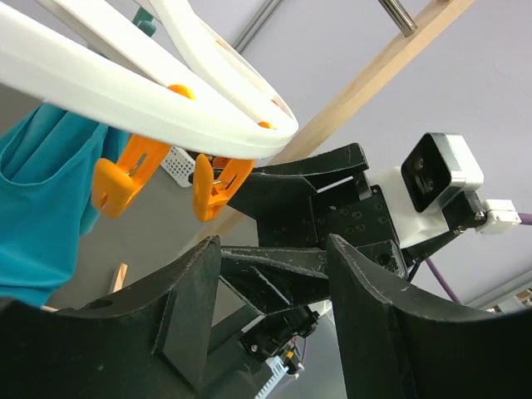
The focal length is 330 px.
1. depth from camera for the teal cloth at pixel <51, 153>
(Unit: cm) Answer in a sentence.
I'd estimate 37.2 cm.
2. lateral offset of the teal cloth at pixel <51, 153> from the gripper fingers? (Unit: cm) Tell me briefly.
25.7 cm left.
